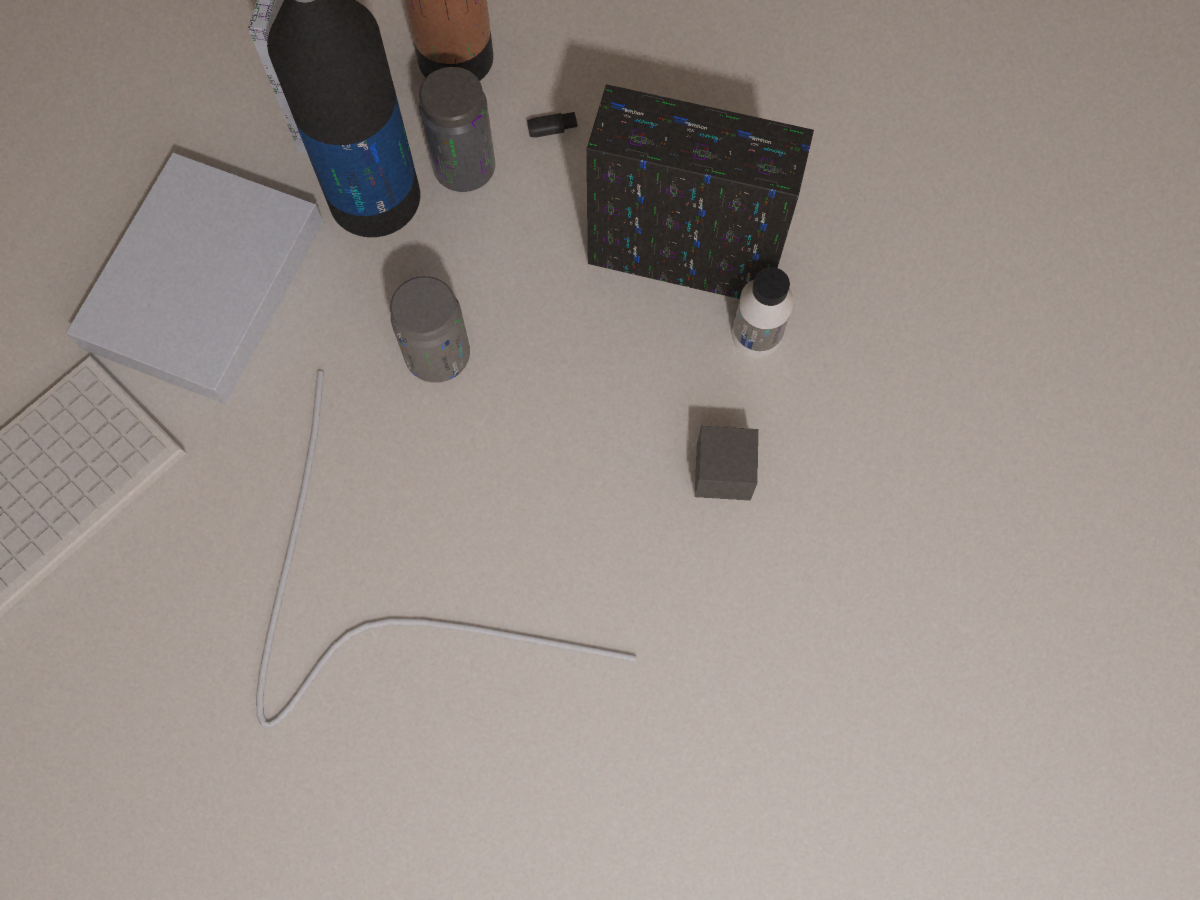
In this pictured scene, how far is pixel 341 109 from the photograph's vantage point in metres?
0.977

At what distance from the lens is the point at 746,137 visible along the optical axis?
980mm

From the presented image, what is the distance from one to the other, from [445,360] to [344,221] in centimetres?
18.7

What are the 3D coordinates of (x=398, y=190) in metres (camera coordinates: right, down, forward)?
(-0.182, -0.234, 1.118)

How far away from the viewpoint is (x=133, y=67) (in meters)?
1.230

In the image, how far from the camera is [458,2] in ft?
3.636

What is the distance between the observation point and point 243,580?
3.474 feet

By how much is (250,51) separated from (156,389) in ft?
1.206

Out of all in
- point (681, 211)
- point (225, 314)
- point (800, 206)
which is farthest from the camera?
point (800, 206)

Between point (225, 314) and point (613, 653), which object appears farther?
point (225, 314)

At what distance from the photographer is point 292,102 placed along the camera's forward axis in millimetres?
985

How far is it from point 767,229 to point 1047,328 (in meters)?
0.307

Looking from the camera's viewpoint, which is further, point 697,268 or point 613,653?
point 697,268

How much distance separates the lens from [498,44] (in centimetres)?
124.0

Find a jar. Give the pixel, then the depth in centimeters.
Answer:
(457, 128), 108.6 centimeters

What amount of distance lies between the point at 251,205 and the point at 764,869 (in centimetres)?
73.5

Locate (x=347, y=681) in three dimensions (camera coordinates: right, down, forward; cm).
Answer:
(-21.0, 19.3, 103.1)

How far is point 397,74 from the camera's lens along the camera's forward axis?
1.228 metres
